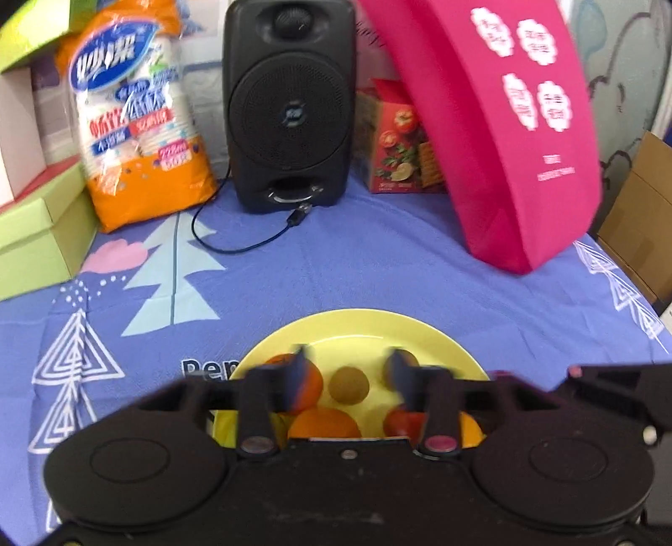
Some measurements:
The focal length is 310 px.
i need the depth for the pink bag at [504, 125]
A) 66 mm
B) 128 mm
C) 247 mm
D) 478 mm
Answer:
C
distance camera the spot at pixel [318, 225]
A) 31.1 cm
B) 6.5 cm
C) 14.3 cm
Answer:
A
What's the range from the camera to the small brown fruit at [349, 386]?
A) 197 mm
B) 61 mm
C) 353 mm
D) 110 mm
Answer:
A
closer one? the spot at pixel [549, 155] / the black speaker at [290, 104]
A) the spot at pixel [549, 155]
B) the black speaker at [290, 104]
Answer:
B
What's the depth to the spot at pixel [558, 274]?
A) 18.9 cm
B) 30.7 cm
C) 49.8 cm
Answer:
B
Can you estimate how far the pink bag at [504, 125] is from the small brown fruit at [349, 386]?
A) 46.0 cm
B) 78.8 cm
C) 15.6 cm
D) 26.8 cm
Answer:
D
